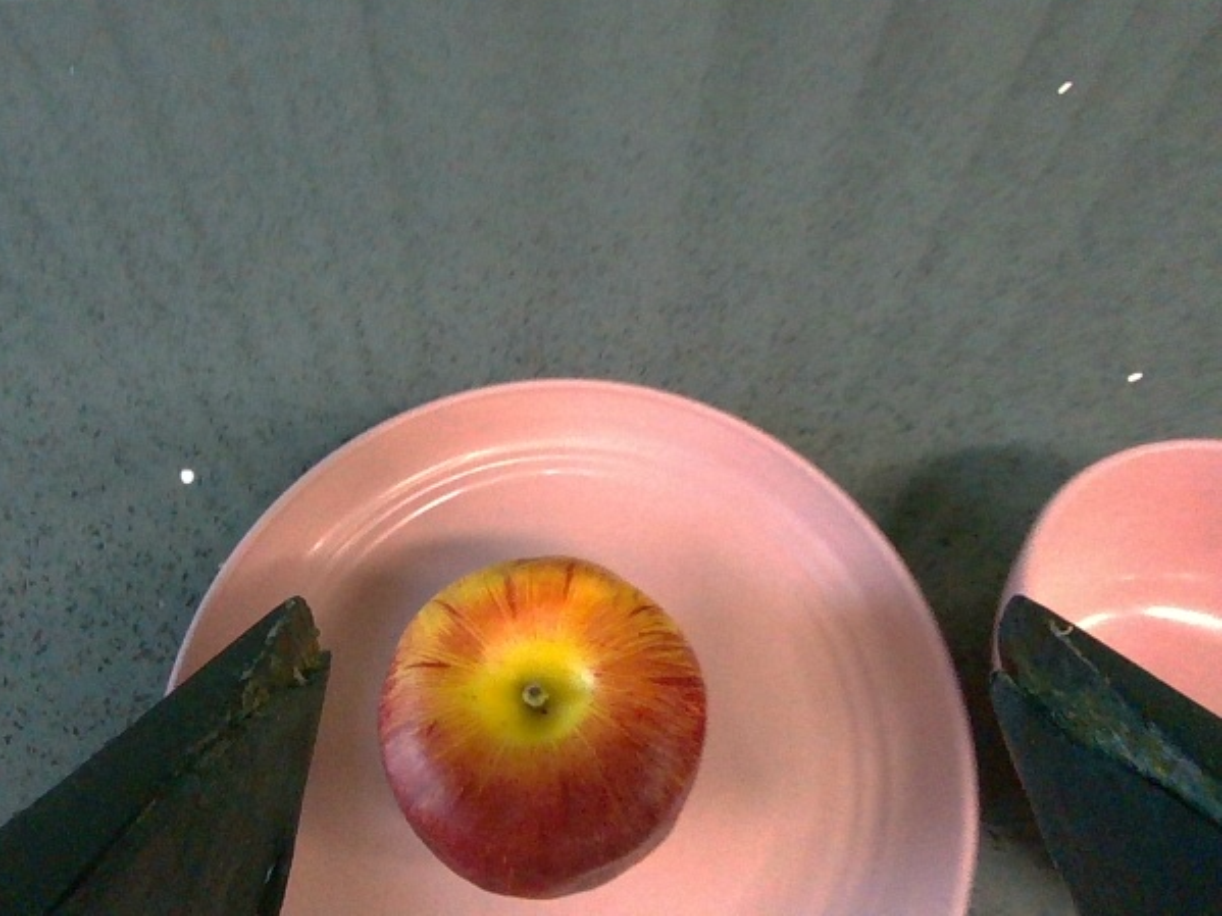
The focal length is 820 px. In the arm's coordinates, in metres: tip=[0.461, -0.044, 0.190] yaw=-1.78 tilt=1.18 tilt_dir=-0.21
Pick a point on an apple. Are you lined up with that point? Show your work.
Apple: pixel (539, 723)
Spot straight below the gripper: (601, 768)
Gap right in the picture: about -0.012 m
Gap up in the picture: about 0.009 m
Picture right, in the arm's axes = (cos(yaw), sin(yaw)) = (cos(-1.78), sin(-1.78)) = (-0.208, -0.978)
Picture up, in the arm's axes = (-sin(yaw), cos(yaw)) = (0.978, -0.208)
Move = gap right * picture right + gap up * picture up = -0.012 * (-0.208, -0.978) + 0.009 * (0.978, -0.208) = (0.011, 0.010) m
New position = tip + move = (0.461, -0.044) + (0.011, 0.010) = (0.472, -0.034) m
Distance to move = sqrt(0.011^2 + 0.010^2) = 0.015 m
Lined up (within 0.02 m)? 0.015 < 0.02, so yes
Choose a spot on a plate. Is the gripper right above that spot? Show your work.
Plate: pixel (815, 608)
Spot straight below the gripper: (601, 768)
Gap right in the picture: about 0.066 m
Gap up in the picture: about 0.061 m
Picture right, in the arm's axes = (cos(yaw), sin(yaw)) = (cos(-1.78), sin(-1.78)) = (-0.208, -0.978)
Picture up, in the arm's axes = (-sin(yaw), cos(yaw)) = (0.978, -0.208)
Move = gap right * picture right + gap up * picture up = 0.066 * (-0.208, -0.978) + 0.061 * (0.978, -0.208) = (0.046, -0.077) m
New position = tip + move = (0.461, -0.044) + (0.046, -0.077) = (0.507, -0.121) m
Distance to move = sqrt(0.046^2 + (-0.077)^2) = 0.090 m
Lined up (within 0.02 m)? 0.090 >= 0.02, so no
